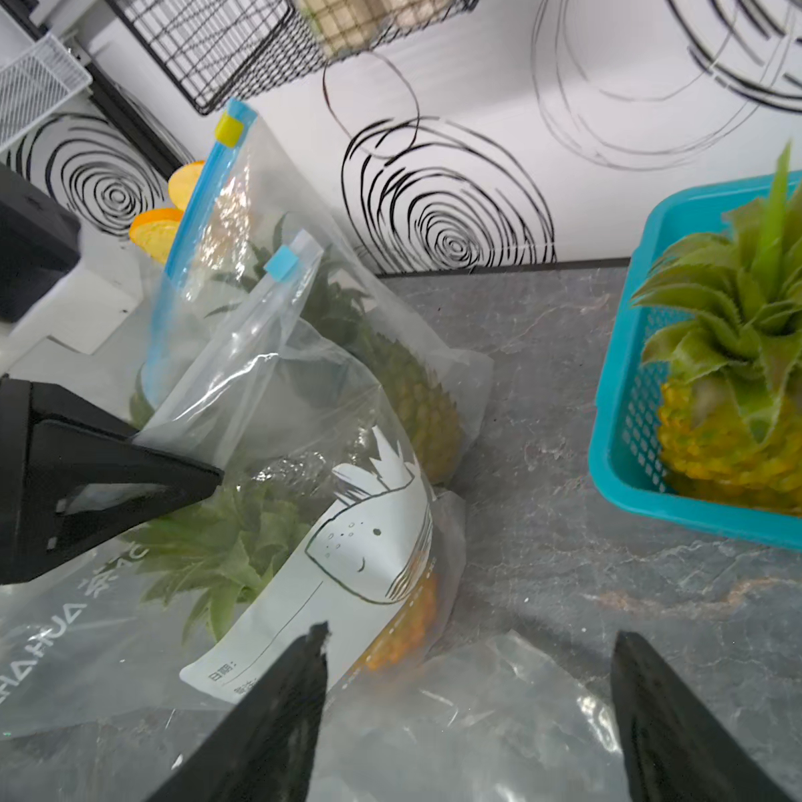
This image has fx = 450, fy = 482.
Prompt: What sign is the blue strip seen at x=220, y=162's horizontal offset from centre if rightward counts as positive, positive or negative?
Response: negative

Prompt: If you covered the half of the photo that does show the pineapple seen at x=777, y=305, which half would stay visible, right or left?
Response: left

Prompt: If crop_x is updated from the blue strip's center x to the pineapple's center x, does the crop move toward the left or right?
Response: right

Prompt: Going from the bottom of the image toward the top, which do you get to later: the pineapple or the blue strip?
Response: the blue strip

